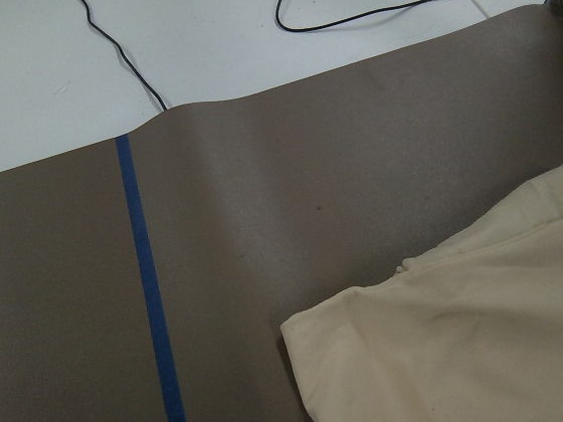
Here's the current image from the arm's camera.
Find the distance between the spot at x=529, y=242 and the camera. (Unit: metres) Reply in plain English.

The depth of the spot at x=529, y=242 is 0.288m.

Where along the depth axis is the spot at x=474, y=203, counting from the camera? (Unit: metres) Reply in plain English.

The camera is separated from the spot at x=474, y=203 by 0.305m.

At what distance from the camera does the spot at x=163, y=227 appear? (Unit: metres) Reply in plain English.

The distance from the camera to the spot at x=163, y=227 is 0.315m.

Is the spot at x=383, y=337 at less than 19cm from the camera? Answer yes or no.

no

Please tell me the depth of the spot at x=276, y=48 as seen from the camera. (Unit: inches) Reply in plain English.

The z-distance from the camera to the spot at x=276, y=48 is 21.2in.

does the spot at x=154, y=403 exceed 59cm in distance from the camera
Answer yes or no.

no

